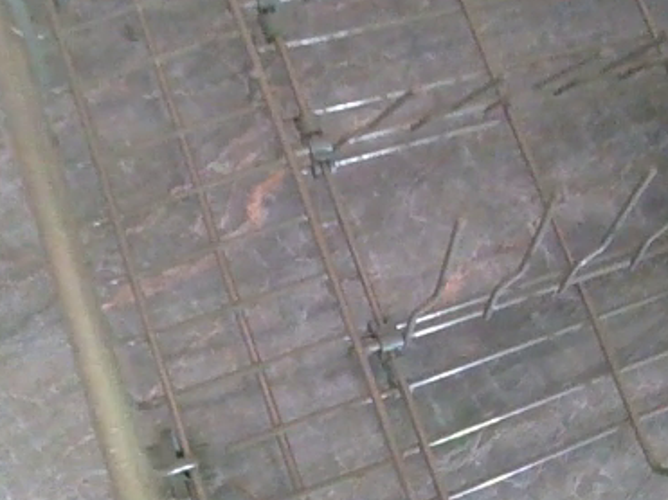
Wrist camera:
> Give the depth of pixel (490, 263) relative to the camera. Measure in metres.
Pixel (490, 263) sits about 0.393 m away.
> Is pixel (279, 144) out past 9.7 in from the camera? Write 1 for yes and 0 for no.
1
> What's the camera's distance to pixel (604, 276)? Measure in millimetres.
Its depth is about 403 mm.
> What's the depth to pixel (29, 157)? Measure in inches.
The camera is 4.9 in from pixel (29, 157).
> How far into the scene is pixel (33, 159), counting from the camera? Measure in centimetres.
Roughly 12.3 cm.
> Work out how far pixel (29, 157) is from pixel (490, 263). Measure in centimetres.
I'd say 30.4 cm.
